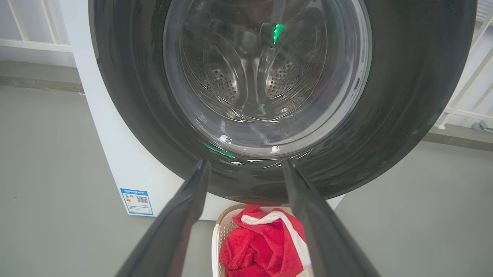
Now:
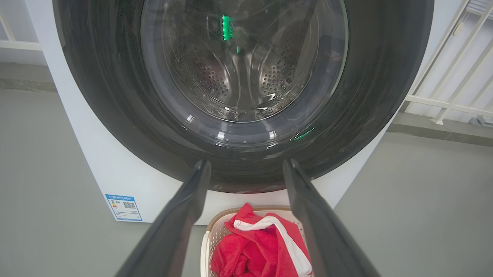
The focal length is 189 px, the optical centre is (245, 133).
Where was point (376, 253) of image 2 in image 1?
[377, 251]
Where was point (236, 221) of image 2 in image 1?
[244, 216]
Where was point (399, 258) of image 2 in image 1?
[399, 257]
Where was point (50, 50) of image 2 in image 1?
[80, 53]
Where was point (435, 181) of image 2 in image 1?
[435, 184]
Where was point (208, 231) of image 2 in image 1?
[217, 225]
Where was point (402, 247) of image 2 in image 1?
[402, 247]
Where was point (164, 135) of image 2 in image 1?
[181, 133]
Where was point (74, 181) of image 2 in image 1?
[87, 177]
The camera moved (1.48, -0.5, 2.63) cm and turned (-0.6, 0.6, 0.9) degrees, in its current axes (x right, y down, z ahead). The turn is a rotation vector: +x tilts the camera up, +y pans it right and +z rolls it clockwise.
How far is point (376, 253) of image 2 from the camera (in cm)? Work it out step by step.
Match in image 1: (377, 251)
Lens distortion: small
With the camera's turn undone = (377, 251) rotated by (0.6, -0.6, -0.9) degrees = (375, 245)
Parallax in y = 245 - 253 = -8 px, too small to triangulate
Estimated depth ~ 52.8 cm
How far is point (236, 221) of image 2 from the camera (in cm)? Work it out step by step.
Match in image 1: (244, 216)
Lens distortion: small
With the camera's turn undone = (244, 216) rotated by (0.6, -0.6, -0.9) degrees = (243, 214)
Parallax in x = 243 - 236 = 7 px, too small to triangulate
Estimated depth ~ 40.9 cm
